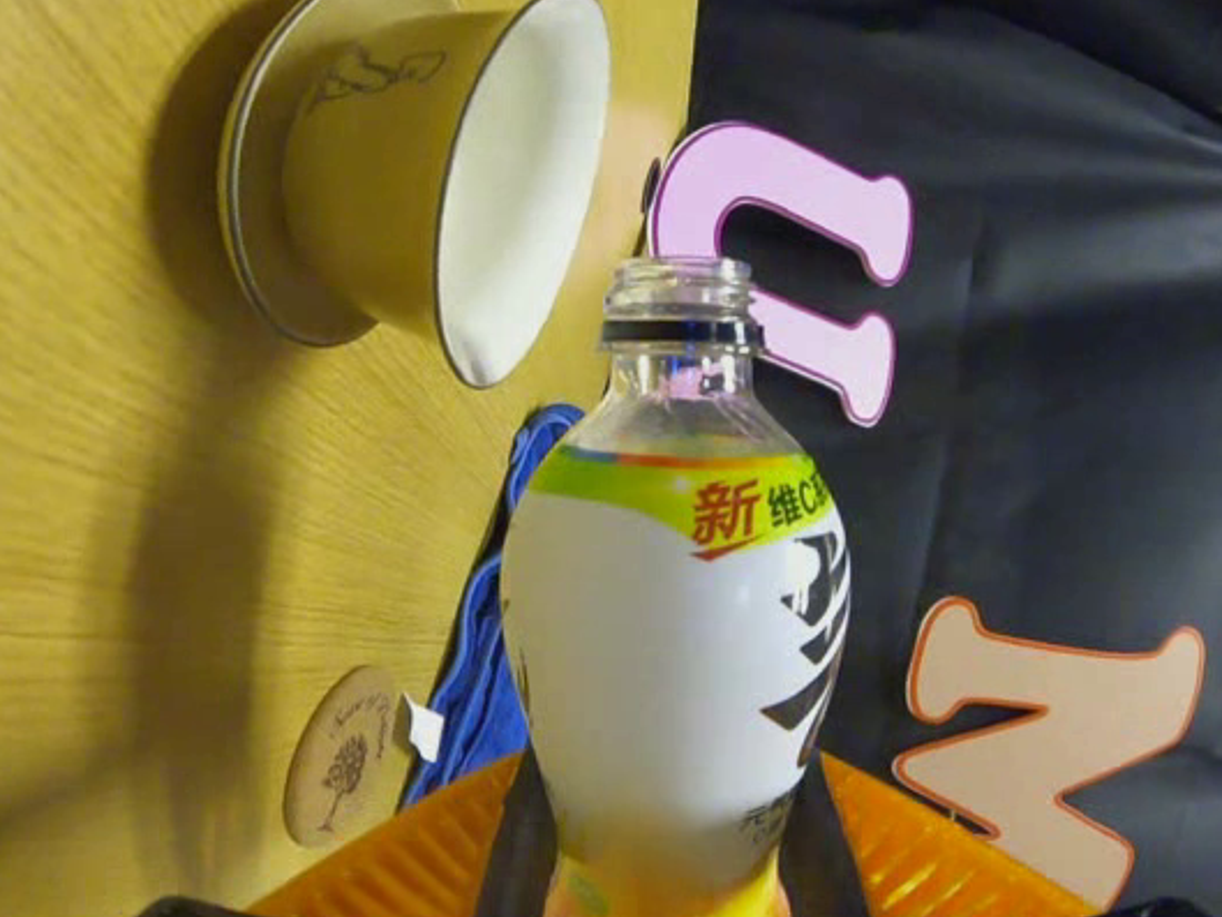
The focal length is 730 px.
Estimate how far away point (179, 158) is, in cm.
8.2
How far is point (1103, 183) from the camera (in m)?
0.783
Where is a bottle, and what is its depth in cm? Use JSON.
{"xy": [671, 546], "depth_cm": 10.7}
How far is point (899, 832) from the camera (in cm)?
11.6
